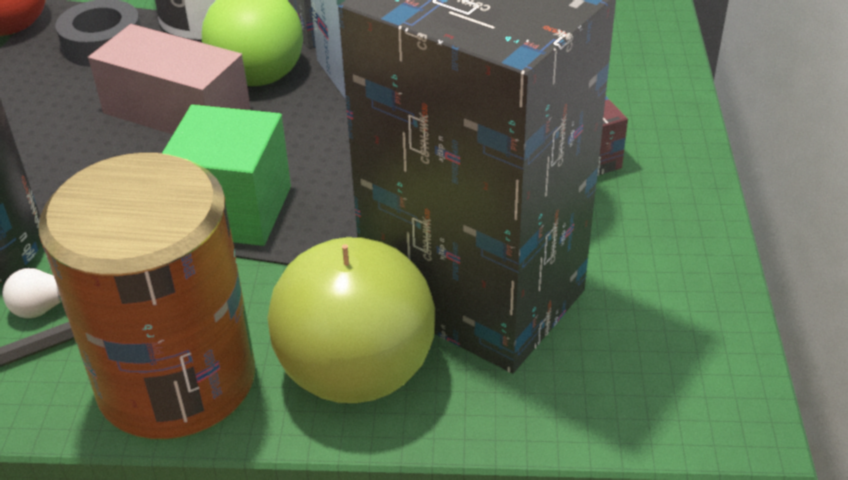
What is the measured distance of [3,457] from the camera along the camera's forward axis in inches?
19.19

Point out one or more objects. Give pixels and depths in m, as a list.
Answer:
- bulb (30,293): 0.534 m
- block (165,77): 0.631 m

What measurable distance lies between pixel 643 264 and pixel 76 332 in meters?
0.282

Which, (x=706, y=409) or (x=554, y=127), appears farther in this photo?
(x=706, y=409)

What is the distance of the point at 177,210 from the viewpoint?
439mm

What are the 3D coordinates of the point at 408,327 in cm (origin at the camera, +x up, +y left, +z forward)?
(-3.7, 0.7, 47.0)

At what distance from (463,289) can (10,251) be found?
0.233m

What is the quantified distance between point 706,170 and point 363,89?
9.77 inches

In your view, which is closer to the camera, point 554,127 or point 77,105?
point 554,127

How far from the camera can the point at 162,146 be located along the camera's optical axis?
2.132 feet

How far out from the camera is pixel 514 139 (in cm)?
42.6

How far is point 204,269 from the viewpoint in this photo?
0.439 m

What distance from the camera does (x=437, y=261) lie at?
0.500 meters

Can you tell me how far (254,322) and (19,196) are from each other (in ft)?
0.440

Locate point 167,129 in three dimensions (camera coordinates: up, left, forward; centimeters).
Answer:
(6.6, 15.3, 65.7)

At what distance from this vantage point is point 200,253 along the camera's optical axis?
17.03 inches

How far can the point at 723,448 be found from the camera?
482 mm

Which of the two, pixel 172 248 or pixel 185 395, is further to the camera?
pixel 185 395
